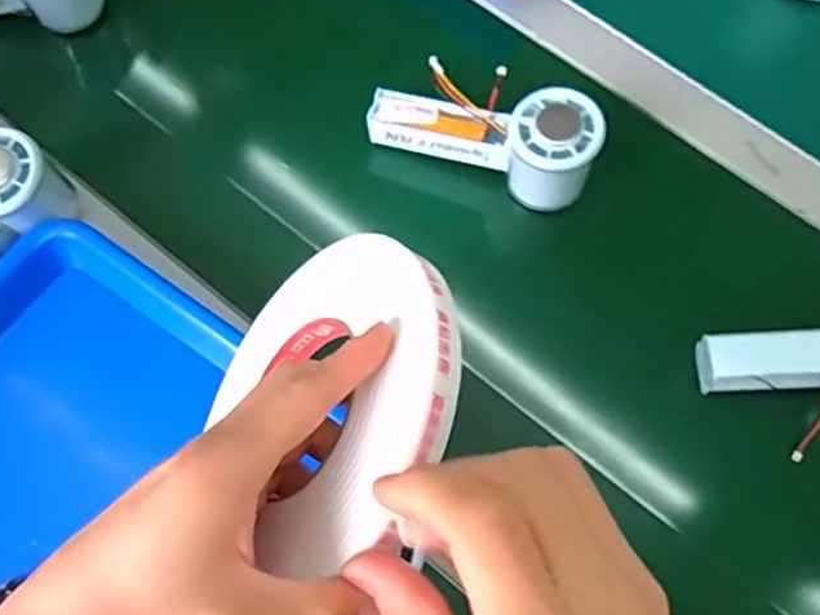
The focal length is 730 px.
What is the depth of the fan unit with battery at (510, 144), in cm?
48.2
